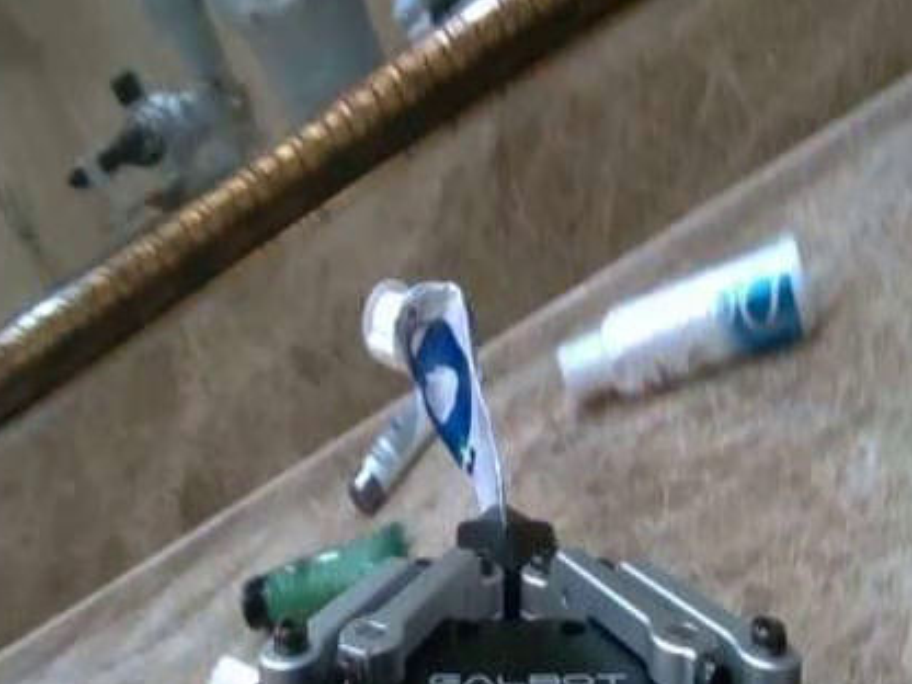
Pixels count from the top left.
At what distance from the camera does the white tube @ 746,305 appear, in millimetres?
Approx. 375 millimetres

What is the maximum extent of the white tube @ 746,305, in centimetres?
Approx. 13.6 centimetres

